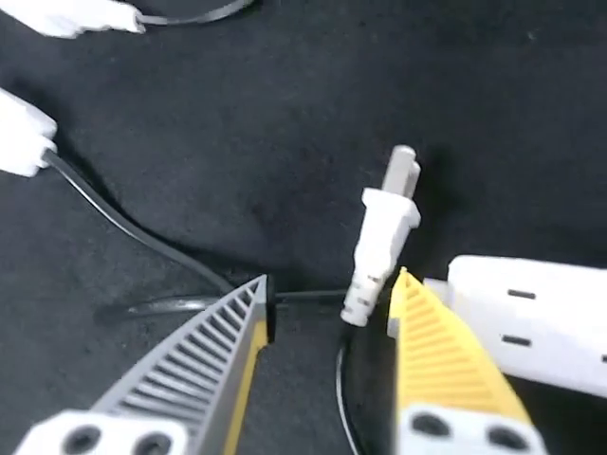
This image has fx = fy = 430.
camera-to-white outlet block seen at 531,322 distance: 11.2 centimeters
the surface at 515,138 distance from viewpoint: 13.4 centimeters
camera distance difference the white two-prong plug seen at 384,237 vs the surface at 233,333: 2.6 centimeters
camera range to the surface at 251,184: 15.8 centimeters
